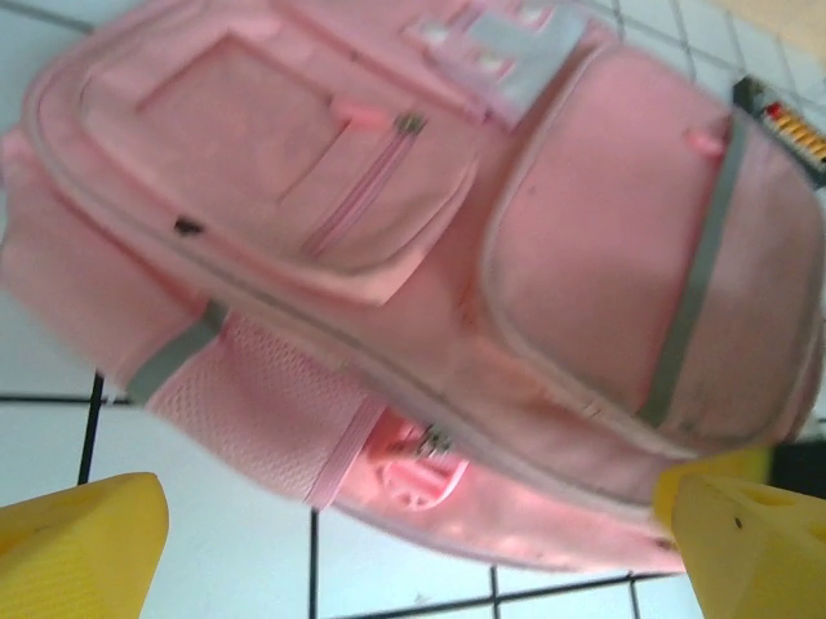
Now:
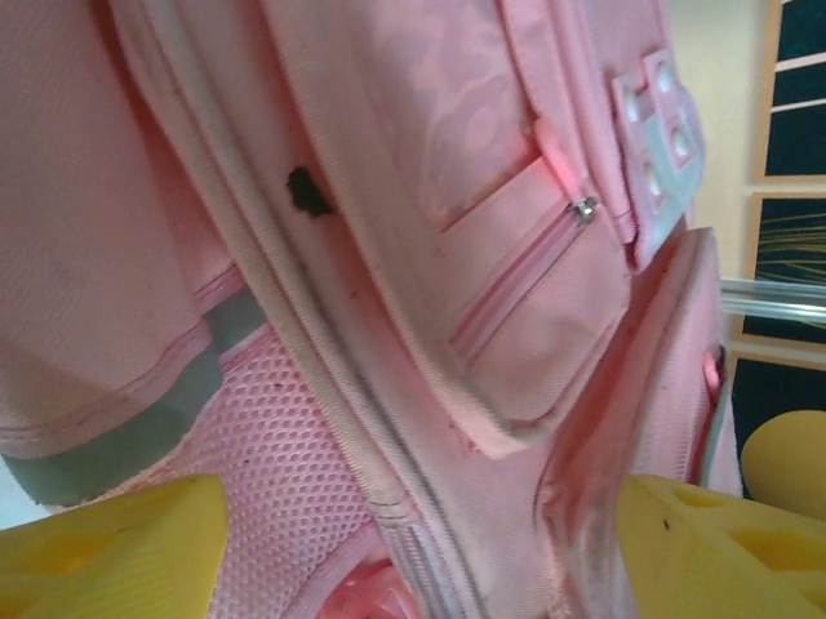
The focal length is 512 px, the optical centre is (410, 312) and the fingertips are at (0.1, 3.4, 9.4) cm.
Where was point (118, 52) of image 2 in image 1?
[86, 217]
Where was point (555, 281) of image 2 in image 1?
[398, 179]
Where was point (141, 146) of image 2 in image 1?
[116, 249]
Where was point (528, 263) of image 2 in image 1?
[366, 182]
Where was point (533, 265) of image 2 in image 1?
[372, 180]
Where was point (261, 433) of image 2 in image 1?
[266, 359]
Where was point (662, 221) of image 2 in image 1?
[519, 79]
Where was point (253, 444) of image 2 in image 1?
[265, 366]
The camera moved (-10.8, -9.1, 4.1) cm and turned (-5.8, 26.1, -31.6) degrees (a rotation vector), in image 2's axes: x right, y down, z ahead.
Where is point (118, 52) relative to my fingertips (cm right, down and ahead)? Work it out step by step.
Same point in image 1: (86, 217)
Lens distortion: small
With the camera's turn undone = (86, 217) rotated by (5.8, -26.1, 31.6) degrees = (-226, -246)
Parallax in x = -226 - 118 = -344 px
Pixels from centre = -226 - 410 = -636 px
Depth = (focal length * move right - pixels from centre * move ahead) / parallax = (512 * (-10.8) - (-636) * 4.1) / (-344) = (-5529.6 - (-2607.6)) / (-344) = -2922 / (-344) = 8.5 cm
Right of the camera = (x - centre x) * depth / focal length = (118 - 410) * 8.5 / 512 = -4.8 cm
Down from the camera = (y - centre y) * depth / focal length = (52 - 312) * 8.5 / 512 = -4.3 cm
From the fingertips = (right, down, depth) - fingertips = (-4.8, -4.3, 8.5) - (0.1, 3.4, 9.4) = (-4.9, -7.7, -0.9) cm
If I closed now, would that point be between the fingertips? no
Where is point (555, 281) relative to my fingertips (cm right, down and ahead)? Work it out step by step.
Same point in image 1: (398, 179)
Lens distortion: small
With the camera's turn undone = (398, 179) rotated by (5.8, -26.1, 31.6) degrees = (255, 57)
Parallax in x = 255 - 555 = -300 px
Pixels from centre = 255 - 410 = -155 px
Depth = (focal length * move right - pixels from centre * move ahead) / parallax = (512 * (-10.8) - (-155) * 4.1) / (-300) = (-5529.6 - (-635.5)) / (-300) = -4894.1 / (-300) = 16.3 cm
Right of the camera = (x - centre x) * depth / focal length = (555 - 410) * 16.3 / 512 = 4.6 cm
Down from the camera = (y - centre y) * depth / focal length = (281 - 312) * 16.3 / 512 = -1.0 cm
From the fingertips = (right, down, depth) - fingertips = (4.6, -1.0, 16.3) - (0.1, 3.4, 9.4) = (4.5, -4.4, 6.9) cm
If I closed now, would that point be between the fingertips? no
